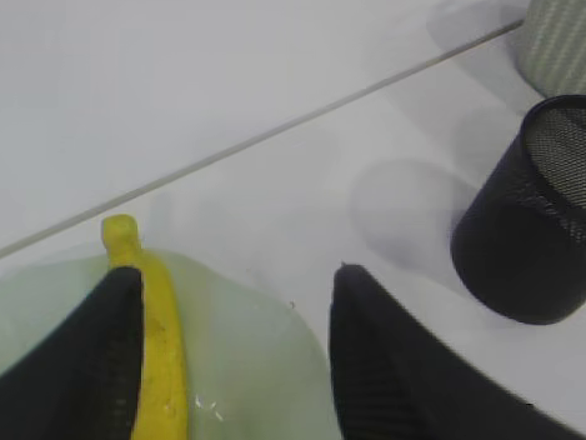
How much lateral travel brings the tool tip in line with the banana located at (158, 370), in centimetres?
3.4 left
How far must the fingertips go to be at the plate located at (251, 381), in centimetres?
19.2
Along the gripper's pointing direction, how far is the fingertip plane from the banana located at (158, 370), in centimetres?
12.2
